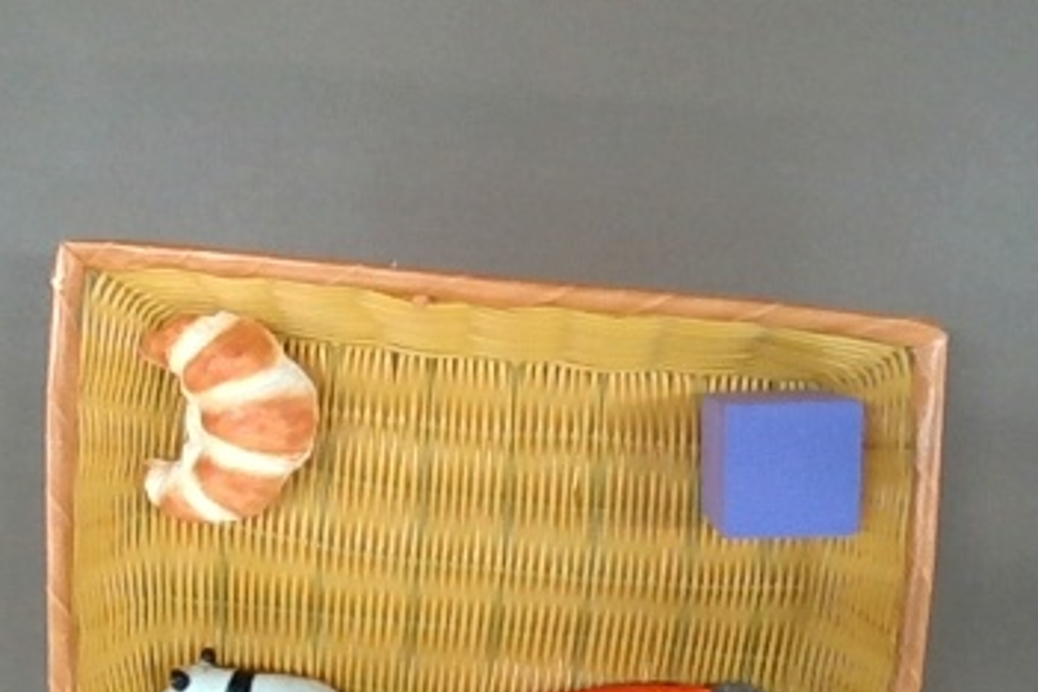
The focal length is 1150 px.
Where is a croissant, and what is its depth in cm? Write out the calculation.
Pixel: (246, 391)
Endpoints: (226, 314), (235, 518)
Size in pixels = √((235 − 226)² + (518 − 314)²) = 204 px
True size ≈ 9.5 cm
Distance = focal length × true size ÷ size in pixels = 1150 × 9.5 ÷ 204 = 53.6 cm
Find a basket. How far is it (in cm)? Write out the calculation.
Pixel: (489, 533)
Endpoints: (48, 542), (925, 624)
Size in pixels = √((925 − 48)² + (624 − 542)²) = 881 px
True size ≈ 39.8 cm
Distance = focal length × true size ÷ size in pixels = 1150 × 39.8 ÷ 881 = 52.0 cm
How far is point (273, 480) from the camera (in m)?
0.536
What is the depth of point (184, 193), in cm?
55.9
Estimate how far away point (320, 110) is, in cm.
55.3
